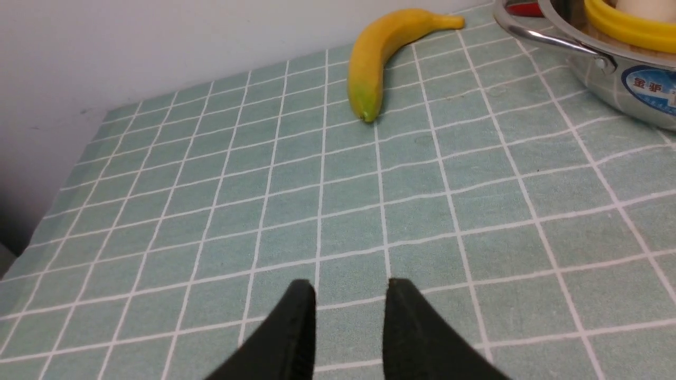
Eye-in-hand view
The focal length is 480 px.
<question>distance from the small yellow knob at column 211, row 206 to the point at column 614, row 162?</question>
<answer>not in this picture</answer>
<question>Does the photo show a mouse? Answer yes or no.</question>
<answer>no</answer>
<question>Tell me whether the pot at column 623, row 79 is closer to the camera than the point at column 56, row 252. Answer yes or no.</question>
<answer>yes</answer>
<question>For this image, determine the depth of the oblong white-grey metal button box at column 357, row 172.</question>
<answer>no oblong white-grey metal button box in this image</answer>
